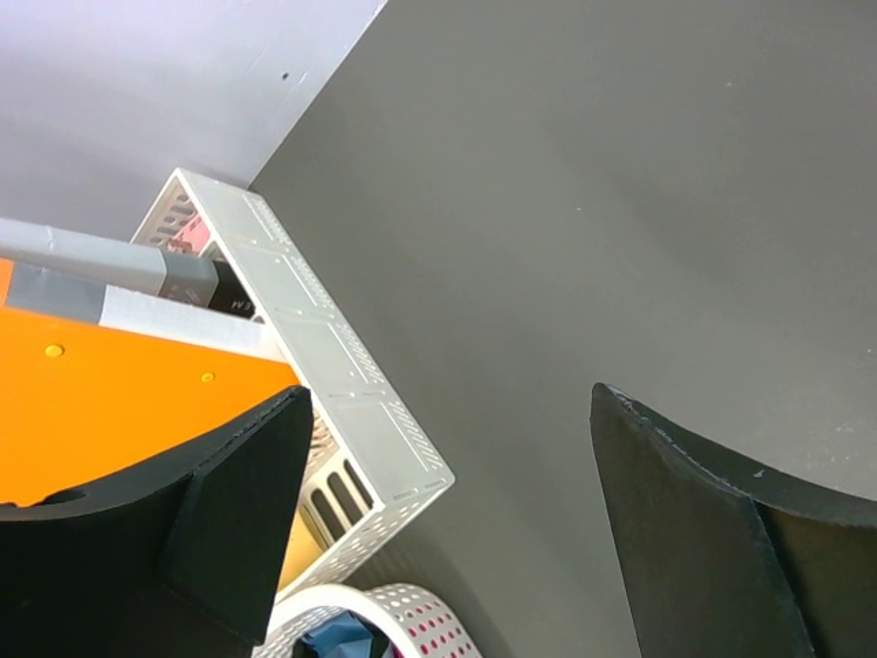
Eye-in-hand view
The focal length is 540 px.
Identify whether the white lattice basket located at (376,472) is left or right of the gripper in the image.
Left.
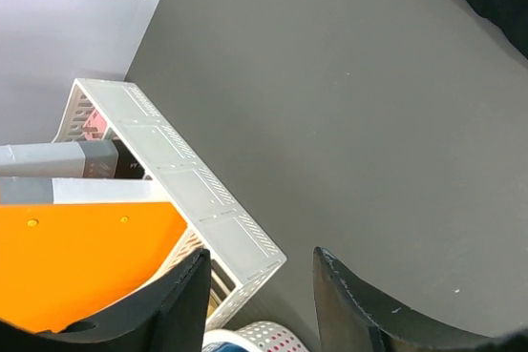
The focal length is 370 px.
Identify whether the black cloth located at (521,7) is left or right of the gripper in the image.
Right.
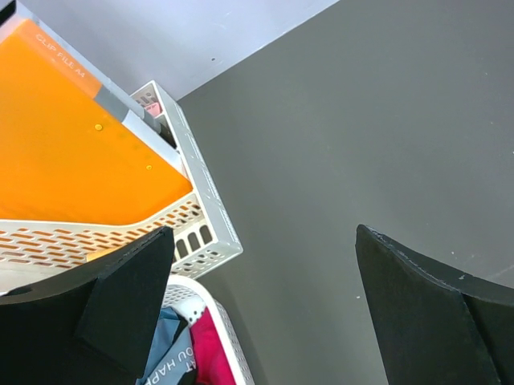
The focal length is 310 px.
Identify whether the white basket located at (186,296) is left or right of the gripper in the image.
Left.
